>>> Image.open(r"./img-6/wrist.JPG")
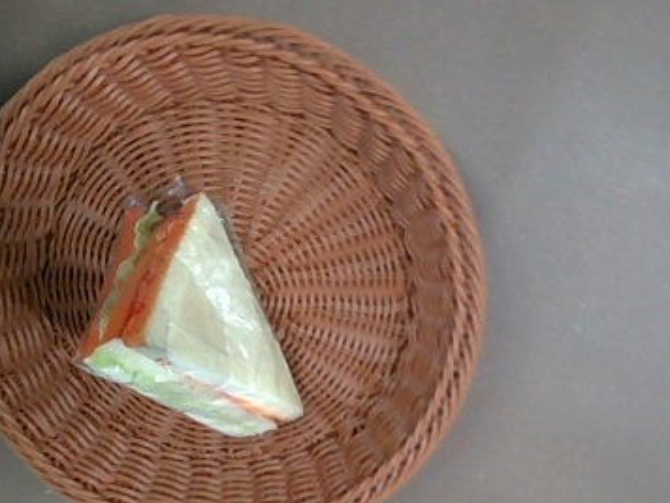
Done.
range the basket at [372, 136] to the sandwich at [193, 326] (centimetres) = 13.9
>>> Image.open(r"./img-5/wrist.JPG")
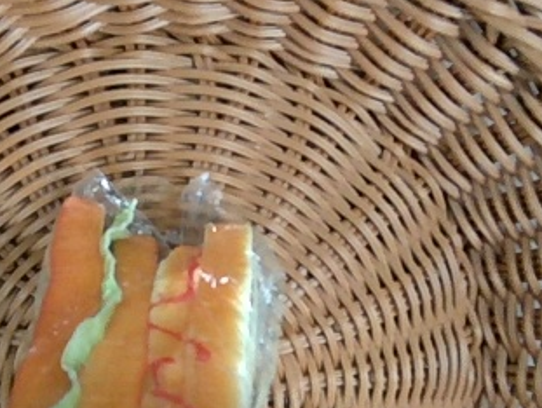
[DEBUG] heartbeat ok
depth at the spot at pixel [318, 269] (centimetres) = 21.3
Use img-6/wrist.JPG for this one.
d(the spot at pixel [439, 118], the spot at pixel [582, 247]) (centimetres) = 11.6
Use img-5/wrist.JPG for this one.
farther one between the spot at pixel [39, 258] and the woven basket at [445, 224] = woven basket at [445, 224]
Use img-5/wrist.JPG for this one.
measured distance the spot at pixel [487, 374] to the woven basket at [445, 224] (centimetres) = 5.4
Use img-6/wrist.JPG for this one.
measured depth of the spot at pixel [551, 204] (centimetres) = 43.5
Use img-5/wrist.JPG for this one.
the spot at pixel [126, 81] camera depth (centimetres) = 19.7
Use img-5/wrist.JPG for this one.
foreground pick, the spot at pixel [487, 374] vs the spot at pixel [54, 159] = spot at pixel [54, 159]
